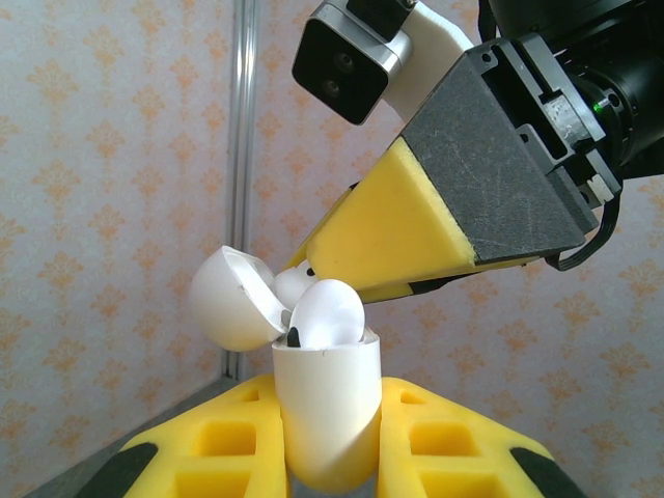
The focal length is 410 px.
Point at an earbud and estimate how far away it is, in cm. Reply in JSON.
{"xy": [328, 313], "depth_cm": 7.9}
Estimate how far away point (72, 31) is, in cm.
52.2
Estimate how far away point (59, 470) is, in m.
0.58
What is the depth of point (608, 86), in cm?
16.3
